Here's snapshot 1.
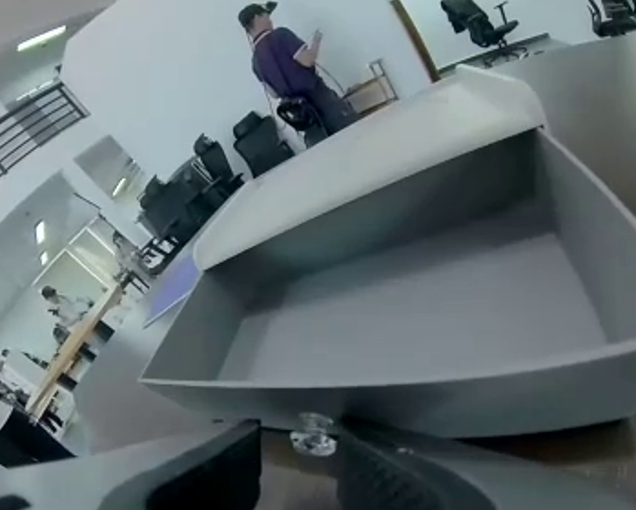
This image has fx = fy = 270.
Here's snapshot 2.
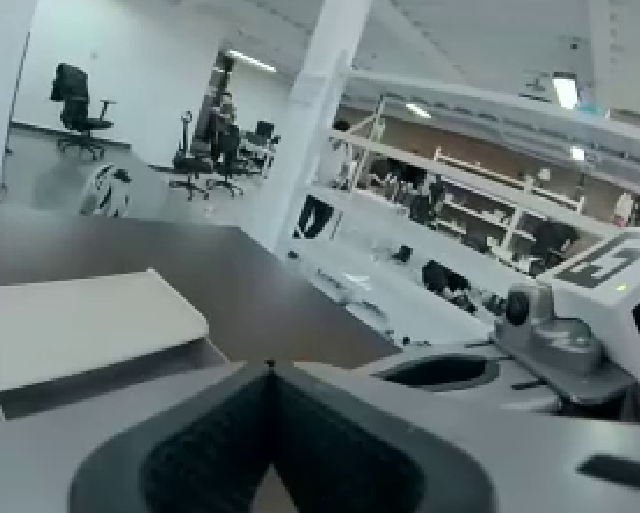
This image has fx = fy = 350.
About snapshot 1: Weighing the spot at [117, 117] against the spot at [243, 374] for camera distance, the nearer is the spot at [243, 374].
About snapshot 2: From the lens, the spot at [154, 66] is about 4.627 meters away.
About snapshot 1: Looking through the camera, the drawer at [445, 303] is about 0.138 meters away.
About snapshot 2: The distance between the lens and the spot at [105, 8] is 3.679 meters.
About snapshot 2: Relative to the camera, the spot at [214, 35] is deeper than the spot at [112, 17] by 1.218 meters.
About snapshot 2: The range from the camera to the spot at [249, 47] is 5.386 meters.
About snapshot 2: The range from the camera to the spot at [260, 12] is 4.547 meters.
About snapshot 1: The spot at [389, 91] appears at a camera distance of 2.198 meters.
